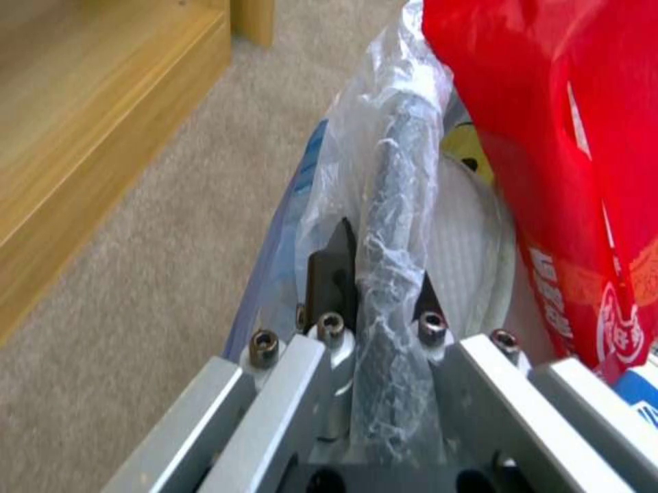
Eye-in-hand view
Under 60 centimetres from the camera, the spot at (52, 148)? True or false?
True
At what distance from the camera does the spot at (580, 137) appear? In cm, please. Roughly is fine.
I'd say 11 centimetres.
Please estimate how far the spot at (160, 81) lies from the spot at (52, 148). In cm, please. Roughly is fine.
Best guess: 17 centimetres.
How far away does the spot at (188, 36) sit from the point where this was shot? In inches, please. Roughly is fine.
Close to 23 inches.
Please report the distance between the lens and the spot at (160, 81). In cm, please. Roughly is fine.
Approximately 52 centimetres.
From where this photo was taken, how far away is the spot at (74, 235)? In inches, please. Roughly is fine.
That's 18 inches.
